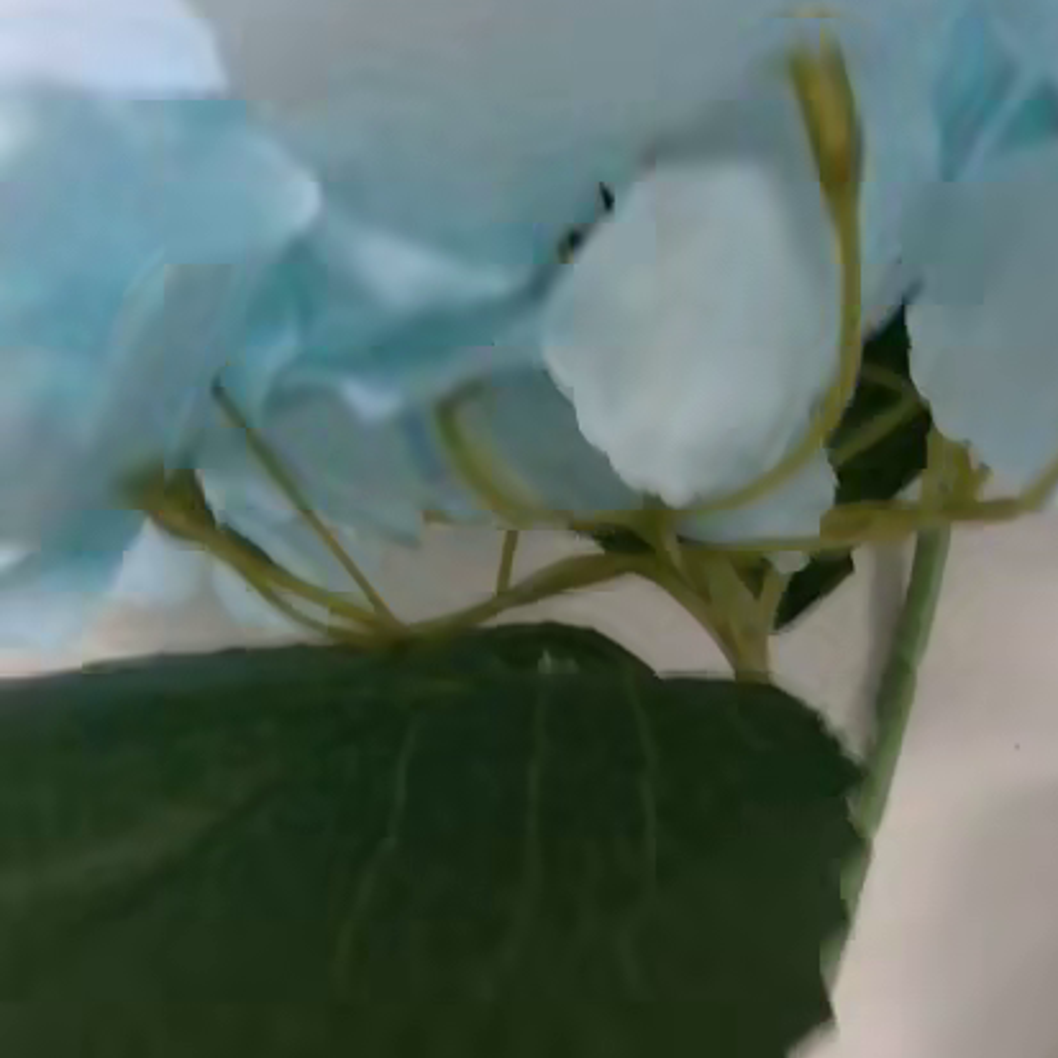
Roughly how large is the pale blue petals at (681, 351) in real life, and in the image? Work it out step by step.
Real size: about 2.1 cm
Opposite edges: (604, 452), (792, 206)
Apparent size = sqrt((792 - 604)^2 + (452 - 206)^2) = 310 px
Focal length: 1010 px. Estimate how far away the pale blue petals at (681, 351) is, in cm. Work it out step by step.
Depth = focal length * real size / apparent size = 1010 * 2.1 / 310 = 6.8 cm
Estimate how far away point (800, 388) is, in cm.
7.8
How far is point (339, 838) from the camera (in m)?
0.07
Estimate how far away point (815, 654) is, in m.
0.17
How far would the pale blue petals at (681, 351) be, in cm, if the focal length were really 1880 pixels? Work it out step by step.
Depth = focal length * real size / apparent size = 1880 * 2.1 / 310 = 12.7 cm
